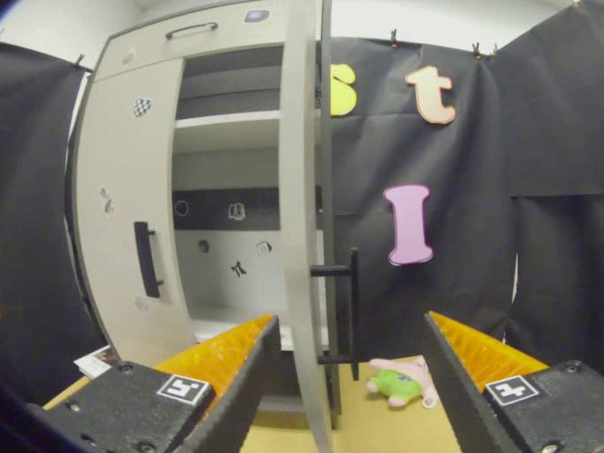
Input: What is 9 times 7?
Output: 63
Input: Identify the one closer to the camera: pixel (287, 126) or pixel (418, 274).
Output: The nearer one is pixel (287, 126).
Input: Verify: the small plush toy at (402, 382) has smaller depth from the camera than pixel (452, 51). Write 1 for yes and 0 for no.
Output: 1
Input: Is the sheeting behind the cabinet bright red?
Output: No, it's black.
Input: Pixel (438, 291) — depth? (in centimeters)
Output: About 97.2 cm.
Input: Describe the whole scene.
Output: A light-colored cabinet with black handles and small stickers stands on a wooden surface, with one door open to show its shelves. Black sheeting hangs behind it, decorated with yellow, orange and pink letter cutouts. A pink and green soft toy lies near the cabinet, and a gripper with orange and black fingers is in the foreground.
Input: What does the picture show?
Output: A robot gripper faces a pale cabinet with an open door, with black sheeting and colorful letter cutouts behind it.
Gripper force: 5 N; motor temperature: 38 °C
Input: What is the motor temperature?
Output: 38 °C
